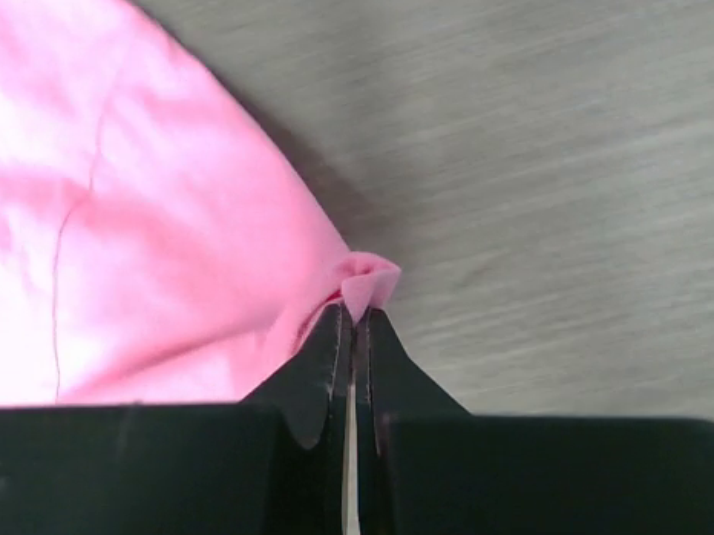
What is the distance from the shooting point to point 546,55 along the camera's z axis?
0.190 metres

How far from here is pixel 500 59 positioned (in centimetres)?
19.3

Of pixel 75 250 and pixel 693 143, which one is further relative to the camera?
pixel 75 250

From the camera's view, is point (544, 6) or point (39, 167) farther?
point (39, 167)

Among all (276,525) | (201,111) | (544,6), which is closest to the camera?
(276,525)

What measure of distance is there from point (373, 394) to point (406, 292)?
0.132 meters

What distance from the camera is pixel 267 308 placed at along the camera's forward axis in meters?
0.220

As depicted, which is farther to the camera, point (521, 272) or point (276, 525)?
point (521, 272)

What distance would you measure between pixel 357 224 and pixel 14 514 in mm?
190

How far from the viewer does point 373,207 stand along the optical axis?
8.48 inches

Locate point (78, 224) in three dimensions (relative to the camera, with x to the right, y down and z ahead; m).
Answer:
(-0.104, -0.016, 0.226)

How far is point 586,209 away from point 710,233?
0.041m

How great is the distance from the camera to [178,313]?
0.224 meters

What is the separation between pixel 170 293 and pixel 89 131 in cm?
6.6

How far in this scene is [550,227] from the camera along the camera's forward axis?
0.673 ft

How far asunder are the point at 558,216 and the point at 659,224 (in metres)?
0.033

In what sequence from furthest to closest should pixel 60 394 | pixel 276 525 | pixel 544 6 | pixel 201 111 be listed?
pixel 60 394, pixel 201 111, pixel 544 6, pixel 276 525

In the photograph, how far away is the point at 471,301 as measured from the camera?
0.218m

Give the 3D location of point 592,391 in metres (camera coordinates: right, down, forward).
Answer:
(0.086, 0.045, 0.219)

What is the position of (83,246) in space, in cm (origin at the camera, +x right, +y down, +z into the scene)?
(-10.2, -0.8, 22.6)

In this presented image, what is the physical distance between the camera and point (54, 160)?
0.225 meters

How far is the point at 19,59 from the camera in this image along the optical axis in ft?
0.713

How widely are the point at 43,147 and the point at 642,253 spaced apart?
0.219 m
